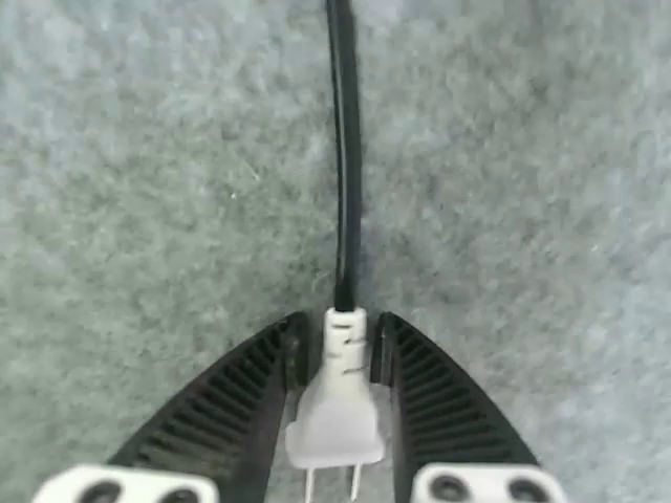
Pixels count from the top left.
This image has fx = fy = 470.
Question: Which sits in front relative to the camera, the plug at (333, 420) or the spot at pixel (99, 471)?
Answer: the spot at pixel (99, 471)

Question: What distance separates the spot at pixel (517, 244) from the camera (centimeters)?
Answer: 12.5 centimeters

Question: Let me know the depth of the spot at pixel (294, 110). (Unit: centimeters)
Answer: 10.3 centimeters

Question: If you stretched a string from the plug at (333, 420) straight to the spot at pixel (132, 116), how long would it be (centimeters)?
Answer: 8.2 centimeters

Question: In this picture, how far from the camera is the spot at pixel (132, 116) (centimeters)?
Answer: 9.6 centimeters

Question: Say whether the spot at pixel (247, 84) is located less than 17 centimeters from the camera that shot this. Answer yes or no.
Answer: yes

